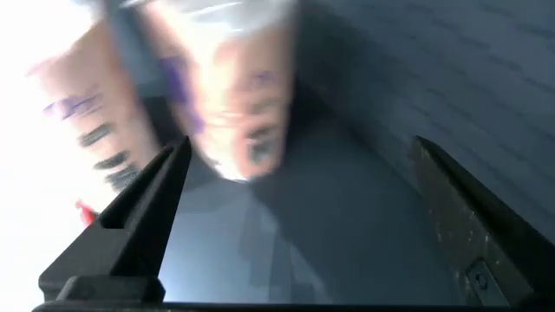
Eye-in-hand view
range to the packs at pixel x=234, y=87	20 centimeters
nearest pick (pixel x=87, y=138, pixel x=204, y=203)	pixel x=87, y=138
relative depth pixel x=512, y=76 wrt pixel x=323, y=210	-10 centimeters
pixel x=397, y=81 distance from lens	27 centimeters
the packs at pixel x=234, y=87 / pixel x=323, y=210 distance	16 centimeters
